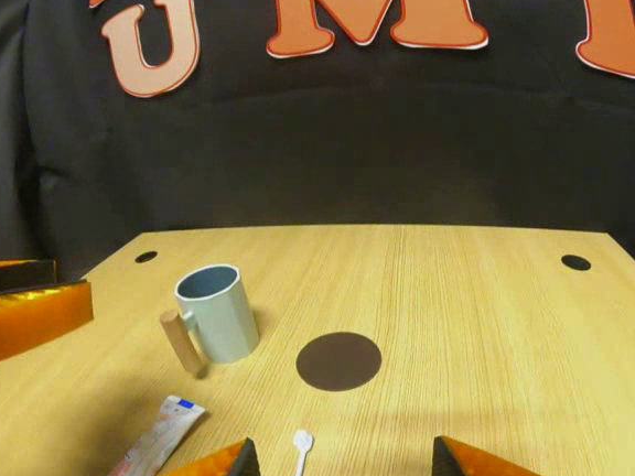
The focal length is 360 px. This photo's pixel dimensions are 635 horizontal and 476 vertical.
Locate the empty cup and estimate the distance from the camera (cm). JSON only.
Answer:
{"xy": [217, 313], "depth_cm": 35.5}

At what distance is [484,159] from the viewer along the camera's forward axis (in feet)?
1.90

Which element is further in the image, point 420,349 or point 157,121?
point 157,121

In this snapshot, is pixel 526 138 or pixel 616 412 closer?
pixel 616 412

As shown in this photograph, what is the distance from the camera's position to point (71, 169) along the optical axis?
866 mm

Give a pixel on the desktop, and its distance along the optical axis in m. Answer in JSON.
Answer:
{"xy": [513, 349], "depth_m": 0.339}

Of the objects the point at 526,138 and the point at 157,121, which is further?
the point at 157,121

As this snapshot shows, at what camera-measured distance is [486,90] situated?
0.49m

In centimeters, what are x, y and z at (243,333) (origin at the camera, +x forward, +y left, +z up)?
(38.3, 8.7, -12.1)

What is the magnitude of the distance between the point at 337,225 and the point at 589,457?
63.5 centimetres

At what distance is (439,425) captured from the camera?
26.2cm

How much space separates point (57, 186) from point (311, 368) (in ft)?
3.54

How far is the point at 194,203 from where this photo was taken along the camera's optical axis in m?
0.85

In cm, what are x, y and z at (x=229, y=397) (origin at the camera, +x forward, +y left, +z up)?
(33.1, 9.7, -18.8)

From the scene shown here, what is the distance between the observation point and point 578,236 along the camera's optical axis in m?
0.58

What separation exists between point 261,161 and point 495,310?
554mm

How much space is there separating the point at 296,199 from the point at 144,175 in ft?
1.36

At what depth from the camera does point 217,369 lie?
1.227ft

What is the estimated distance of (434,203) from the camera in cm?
67.1
